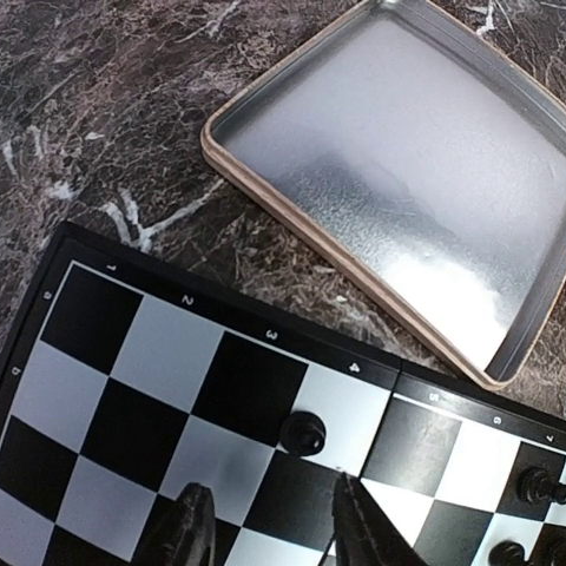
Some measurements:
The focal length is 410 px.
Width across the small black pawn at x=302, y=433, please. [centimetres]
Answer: 1.5 centimetres
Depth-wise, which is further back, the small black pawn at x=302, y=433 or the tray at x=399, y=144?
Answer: The tray
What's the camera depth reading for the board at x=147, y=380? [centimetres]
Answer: 13.4 centimetres
